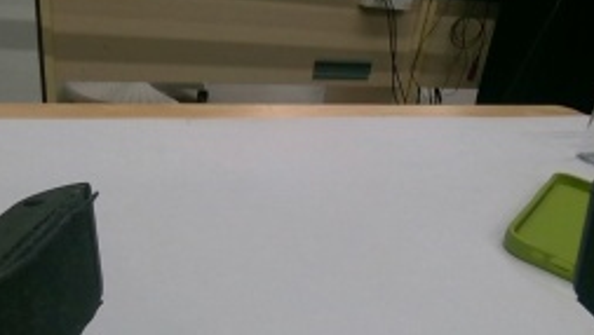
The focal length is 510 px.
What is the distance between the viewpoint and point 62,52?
135.0 centimetres

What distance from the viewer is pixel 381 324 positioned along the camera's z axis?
25.2cm

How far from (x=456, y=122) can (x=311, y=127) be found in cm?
18.3

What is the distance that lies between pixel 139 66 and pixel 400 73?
0.876m

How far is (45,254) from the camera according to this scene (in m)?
0.072

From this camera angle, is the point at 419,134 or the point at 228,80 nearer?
the point at 419,134

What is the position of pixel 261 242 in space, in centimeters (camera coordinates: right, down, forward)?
(-2.1, 4.5, 30.2)

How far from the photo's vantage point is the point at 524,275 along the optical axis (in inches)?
12.24

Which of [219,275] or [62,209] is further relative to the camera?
[219,275]

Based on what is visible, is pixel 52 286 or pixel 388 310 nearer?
pixel 52 286

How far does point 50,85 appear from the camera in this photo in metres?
1.371

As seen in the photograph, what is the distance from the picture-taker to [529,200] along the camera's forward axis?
40.9 centimetres

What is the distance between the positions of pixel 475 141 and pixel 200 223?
324mm

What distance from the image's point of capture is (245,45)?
1532mm

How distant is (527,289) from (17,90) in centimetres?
137.6

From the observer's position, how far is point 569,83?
1.399m

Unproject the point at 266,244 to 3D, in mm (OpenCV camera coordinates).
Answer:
(-18, 46, 300)

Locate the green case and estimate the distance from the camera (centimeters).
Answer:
(552,226), 36.8 centimeters
